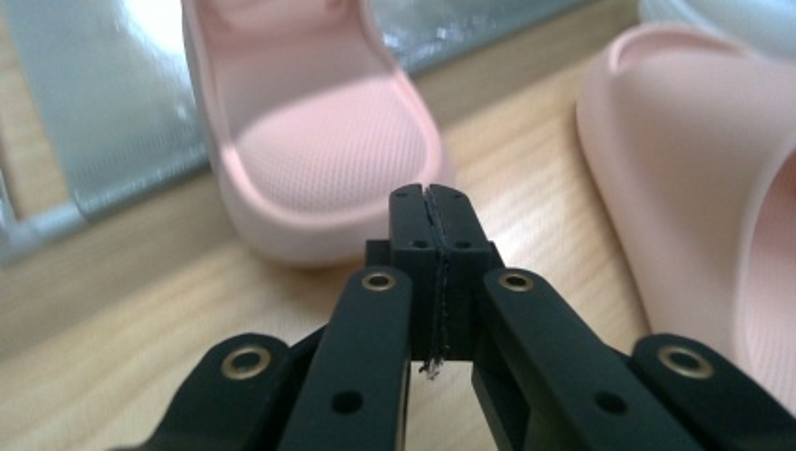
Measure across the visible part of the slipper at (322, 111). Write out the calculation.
Physical size ~ 8.1 cm
Opposite edges: (215, 145), (410, 84)
Size in the image = sqrt((410 - 215)**2 + (145 - 84)**2) = 204 px
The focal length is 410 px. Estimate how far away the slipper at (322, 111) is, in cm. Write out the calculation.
Distance from the camera = focal length * physical size / size in the image = 410 * 8.1 / 204 = 16.3 cm
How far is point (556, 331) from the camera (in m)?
0.06
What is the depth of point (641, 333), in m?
0.16
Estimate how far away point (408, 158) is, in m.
0.14
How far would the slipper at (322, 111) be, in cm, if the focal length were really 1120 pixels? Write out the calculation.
Distance from the camera = focal length * physical size / size in the image = 1120 * 8.1 / 204 = 44.5 cm
